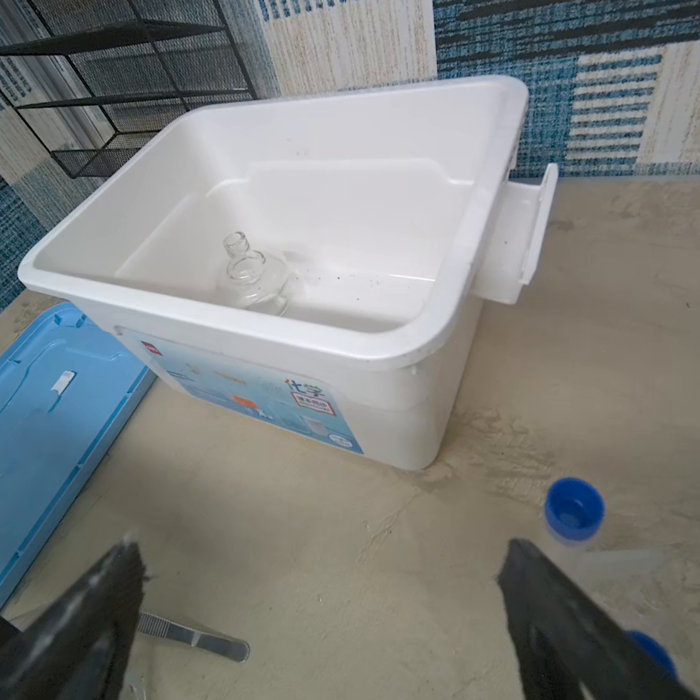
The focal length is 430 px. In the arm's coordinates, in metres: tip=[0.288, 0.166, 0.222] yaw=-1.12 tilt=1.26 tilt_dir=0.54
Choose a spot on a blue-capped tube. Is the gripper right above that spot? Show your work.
Blue-capped tube: pixel (573, 511)
Where the gripper would land: (423, 694)
Gap right in the image ≈ 0.070 m
Gap up in the image ≈ 0.026 m
Image right, in the arm's axes = (cos(yaw), sin(yaw)) = (cos(-1.12), sin(-1.12)) = (0.436, -0.900)
Image up, in the arm's axes = (-sin(yaw), cos(yaw)) = (0.900, 0.436)
Move = gap right × image right + gap up × image up = 0.070 × (0.436, -0.900) + 0.026 × (0.900, 0.436) = (0.054, -0.052) m
New position = tip + move = (0.288, 0.166) + (0.054, -0.052) = (0.342, 0.114) m
Length of the move = √(0.054² + (-0.052)²) = 0.075 m
Lined up (within 0.02 m)? 0.075 ≥ 0.02, so no
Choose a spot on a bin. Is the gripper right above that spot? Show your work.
Bin: pixel (183, 307)
Where the gripper would land: (423, 694)
Gap right in the image ≈ -0.085 m
Gap up in the image ≈ 0.140 m
Image right, in the arm's axes = (cos(yaw), sin(yaw)) = (cos(-1.12), sin(-1.12)) = (0.436, -0.900)
Image up, in the arm's axes = (-sin(yaw), cos(yaw)) = (0.900, 0.436)
Move = gap right × image right + gap up × image up = -0.085 × (0.436, -0.900) + 0.140 × (0.900, 0.436) = (0.089, 0.138) m
New position = tip + move = (0.288, 0.166) + (0.089, 0.138) = (0.377, 0.304) m
Length of the move = √(0.089² + 0.138²) = 0.164 m
Lined up (within 0.02 m)? 0.164 ≥ 0.02, so no
